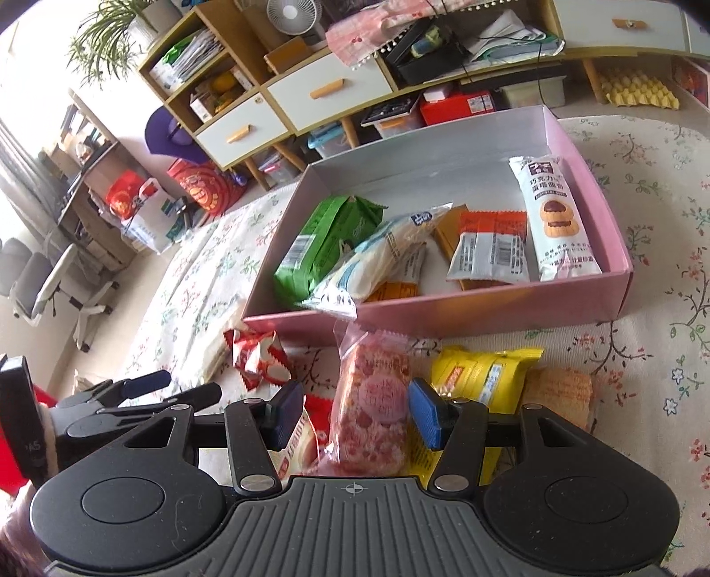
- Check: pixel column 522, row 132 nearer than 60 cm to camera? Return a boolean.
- True
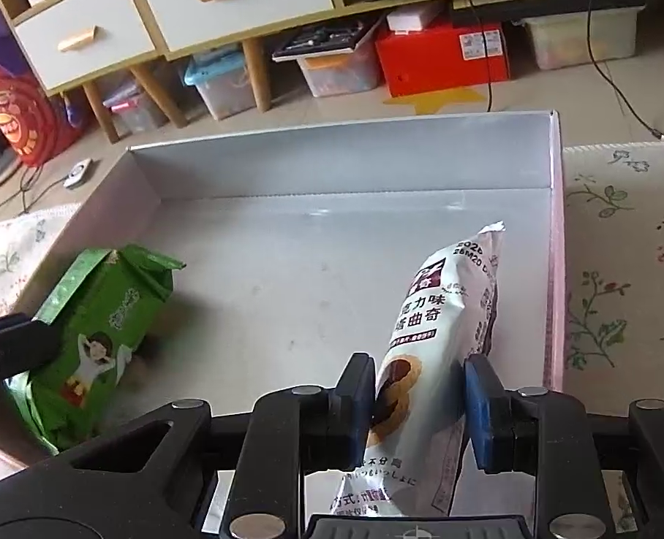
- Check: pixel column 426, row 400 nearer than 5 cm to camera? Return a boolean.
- False
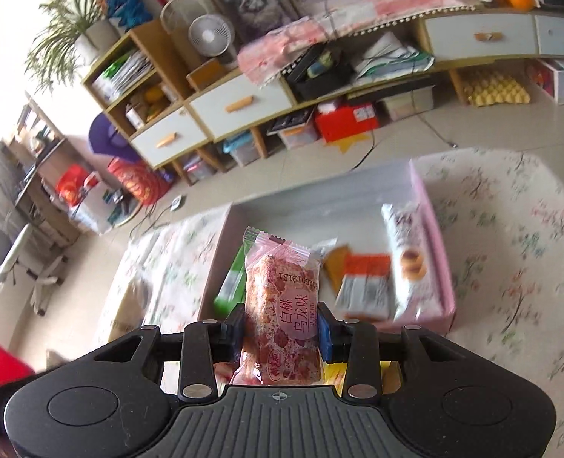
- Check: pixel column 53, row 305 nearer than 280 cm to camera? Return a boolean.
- True
